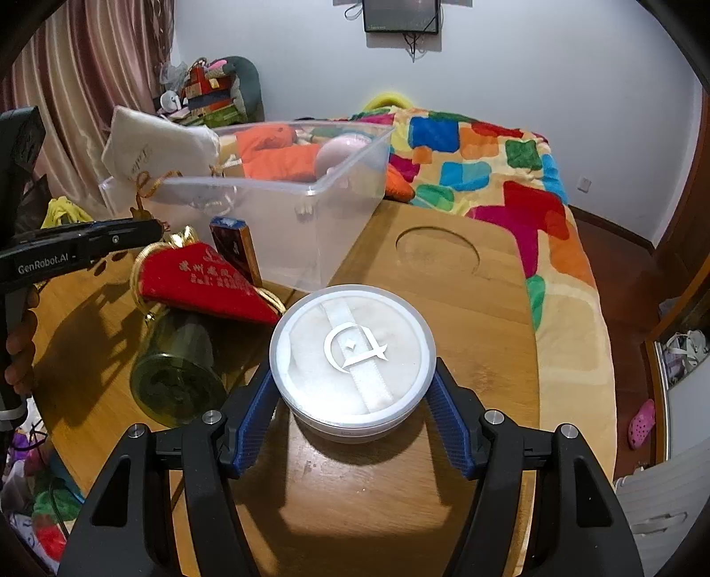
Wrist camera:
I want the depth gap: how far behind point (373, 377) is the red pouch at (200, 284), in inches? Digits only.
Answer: 1
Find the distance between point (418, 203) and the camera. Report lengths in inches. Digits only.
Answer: 19
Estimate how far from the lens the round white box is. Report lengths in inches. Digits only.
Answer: 4
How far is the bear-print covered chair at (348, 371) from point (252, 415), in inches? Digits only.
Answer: No bear-print covered chair visible
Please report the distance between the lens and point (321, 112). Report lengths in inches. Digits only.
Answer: 58
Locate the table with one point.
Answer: (444, 289)
